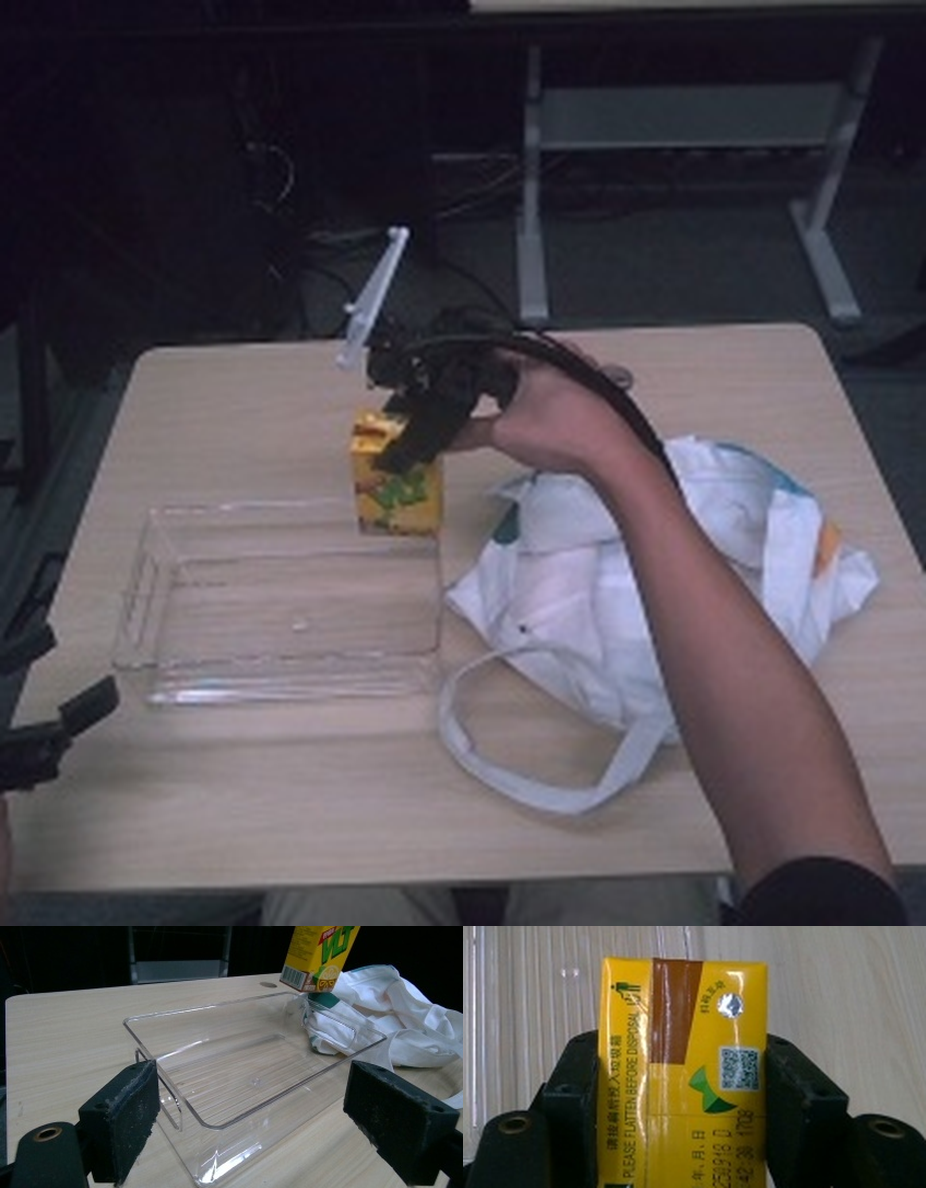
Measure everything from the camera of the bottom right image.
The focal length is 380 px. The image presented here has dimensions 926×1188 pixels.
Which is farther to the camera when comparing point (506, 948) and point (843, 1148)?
point (506, 948)

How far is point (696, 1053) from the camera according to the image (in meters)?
0.07

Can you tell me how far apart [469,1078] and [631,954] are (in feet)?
0.52

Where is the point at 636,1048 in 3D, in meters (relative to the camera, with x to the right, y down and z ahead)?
(-0.011, -0.002, 0.071)

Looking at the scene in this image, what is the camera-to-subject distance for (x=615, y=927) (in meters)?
0.31

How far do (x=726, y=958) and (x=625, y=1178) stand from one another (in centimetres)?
28.1

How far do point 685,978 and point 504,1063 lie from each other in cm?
24.2

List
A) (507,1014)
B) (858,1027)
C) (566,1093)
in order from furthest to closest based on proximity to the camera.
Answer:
(858,1027) > (507,1014) > (566,1093)

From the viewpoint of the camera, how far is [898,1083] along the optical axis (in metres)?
0.35

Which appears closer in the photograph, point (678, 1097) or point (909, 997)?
point (678, 1097)

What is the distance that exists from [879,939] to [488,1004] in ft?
1.13

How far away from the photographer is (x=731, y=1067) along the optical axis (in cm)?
7.5

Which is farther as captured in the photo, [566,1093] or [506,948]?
[506,948]

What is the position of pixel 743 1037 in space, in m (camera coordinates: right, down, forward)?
(0.009, -0.004, 0.076)

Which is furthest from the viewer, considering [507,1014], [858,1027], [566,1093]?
[858,1027]

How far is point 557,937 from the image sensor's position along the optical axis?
29.2 centimetres

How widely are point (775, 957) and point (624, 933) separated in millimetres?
132

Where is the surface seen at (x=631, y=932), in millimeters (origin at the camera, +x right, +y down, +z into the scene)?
(-53, -104, 309)

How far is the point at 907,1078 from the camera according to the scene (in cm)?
35.5

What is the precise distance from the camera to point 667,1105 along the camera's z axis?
0.235 feet

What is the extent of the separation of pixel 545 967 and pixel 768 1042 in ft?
0.83

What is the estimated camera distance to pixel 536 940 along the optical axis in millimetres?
287

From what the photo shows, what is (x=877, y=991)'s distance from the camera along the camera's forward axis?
361 millimetres
